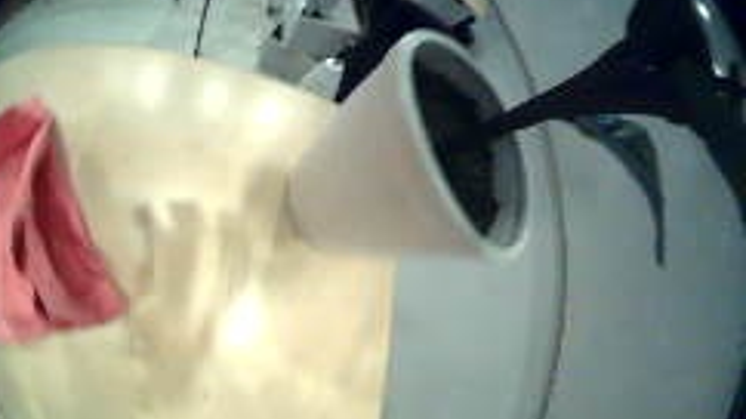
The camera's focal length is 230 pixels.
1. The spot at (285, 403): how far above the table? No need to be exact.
0.00 meters
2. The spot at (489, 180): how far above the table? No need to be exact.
0.17 meters
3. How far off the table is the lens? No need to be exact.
0.28 meters
